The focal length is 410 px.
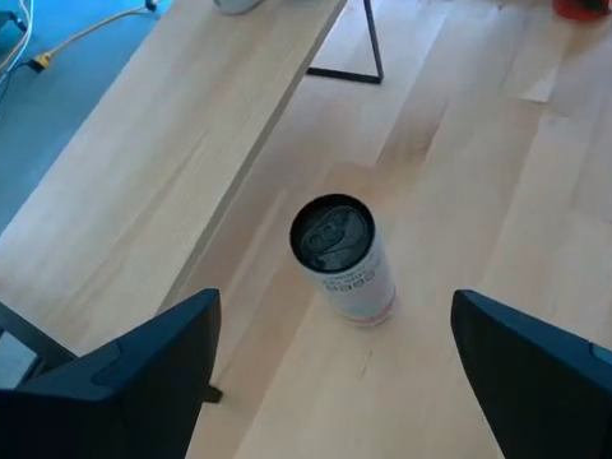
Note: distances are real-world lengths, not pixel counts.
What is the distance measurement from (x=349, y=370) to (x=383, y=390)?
33 millimetres

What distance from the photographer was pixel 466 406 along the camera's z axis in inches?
13.00

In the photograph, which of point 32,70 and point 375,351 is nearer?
point 375,351

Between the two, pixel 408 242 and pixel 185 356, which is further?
pixel 408 242

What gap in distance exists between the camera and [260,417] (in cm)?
37.1

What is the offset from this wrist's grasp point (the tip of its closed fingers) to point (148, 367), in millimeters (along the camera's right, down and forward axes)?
(-34, 3, -42)

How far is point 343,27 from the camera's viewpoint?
0.56m

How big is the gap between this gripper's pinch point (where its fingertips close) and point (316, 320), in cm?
29.4

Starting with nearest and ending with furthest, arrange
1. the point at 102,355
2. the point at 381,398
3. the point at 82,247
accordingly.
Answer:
the point at 102,355
the point at 82,247
the point at 381,398

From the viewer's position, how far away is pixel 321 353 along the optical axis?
1.249 feet

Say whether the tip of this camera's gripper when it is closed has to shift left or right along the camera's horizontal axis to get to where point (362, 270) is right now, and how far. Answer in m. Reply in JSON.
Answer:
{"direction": "right", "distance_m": 0.027}

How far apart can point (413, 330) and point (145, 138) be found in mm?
291

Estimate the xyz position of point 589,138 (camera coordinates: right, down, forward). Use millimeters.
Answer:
(271, -87, 398)

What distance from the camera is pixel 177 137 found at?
1.146ft

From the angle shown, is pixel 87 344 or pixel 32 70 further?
pixel 32 70

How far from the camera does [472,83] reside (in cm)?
46.4

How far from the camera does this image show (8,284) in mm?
329

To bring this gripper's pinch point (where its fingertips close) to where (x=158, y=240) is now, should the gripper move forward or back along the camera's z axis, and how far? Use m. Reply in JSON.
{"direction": "forward", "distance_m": 0.197}

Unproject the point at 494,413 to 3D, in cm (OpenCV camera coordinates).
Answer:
(4.0, 3.9, 8.8)

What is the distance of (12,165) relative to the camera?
1.99m

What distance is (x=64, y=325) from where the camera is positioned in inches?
11.62

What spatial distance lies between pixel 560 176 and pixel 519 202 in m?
0.04

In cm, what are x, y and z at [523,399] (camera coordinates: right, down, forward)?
(4.1, 3.2, 7.7)

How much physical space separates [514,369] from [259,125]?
0.28m

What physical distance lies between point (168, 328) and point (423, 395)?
0.31m

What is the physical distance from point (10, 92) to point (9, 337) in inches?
61.47

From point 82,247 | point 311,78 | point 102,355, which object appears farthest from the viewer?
point 311,78
